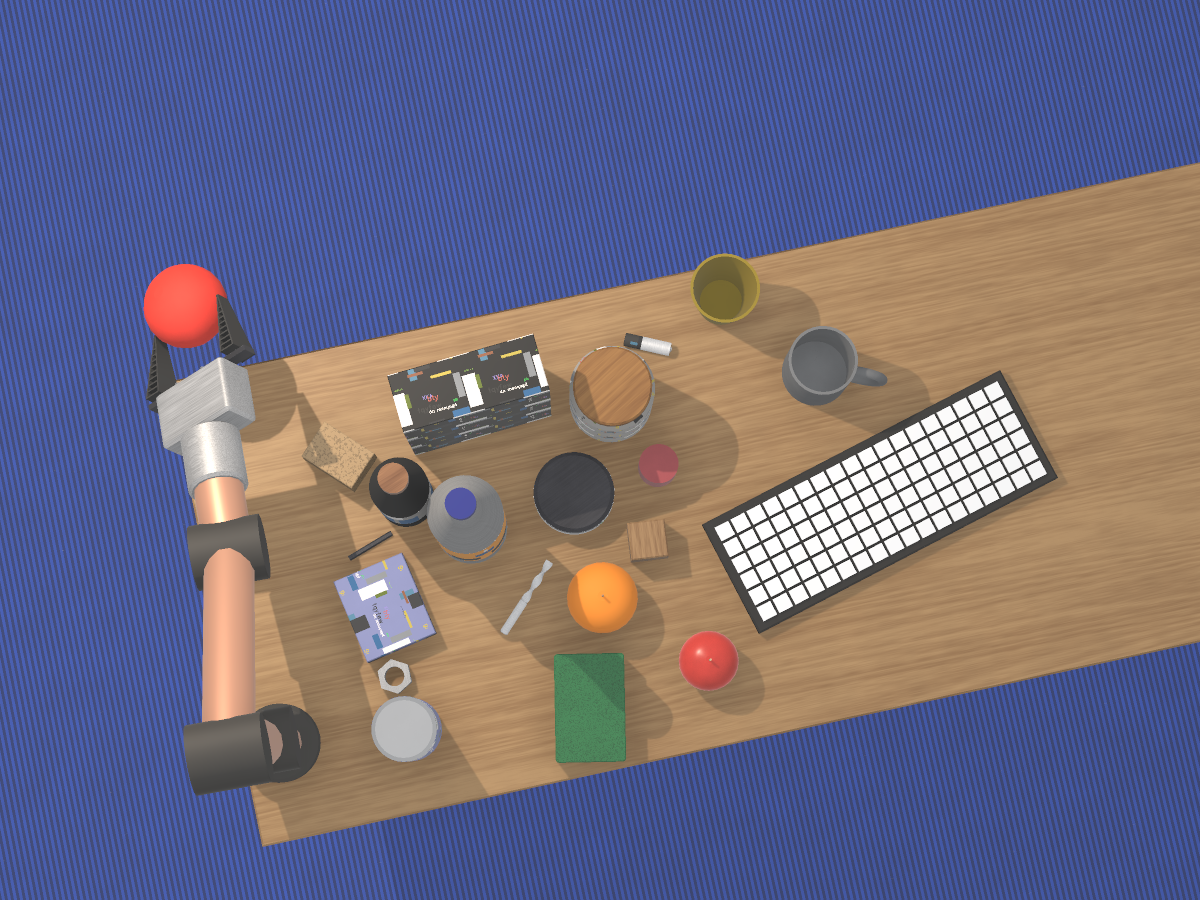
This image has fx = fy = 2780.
### The nut at pixel x=383, y=676 is how far from the camera?
about 291 centimetres

### Could you check if the jar at pixel x=611, y=393 is closer to the camera than 100 centimetres? Answer yes or no.
no

### What's the z-distance of the spot at pixel x=528, y=409 from the camera?
about 284 centimetres

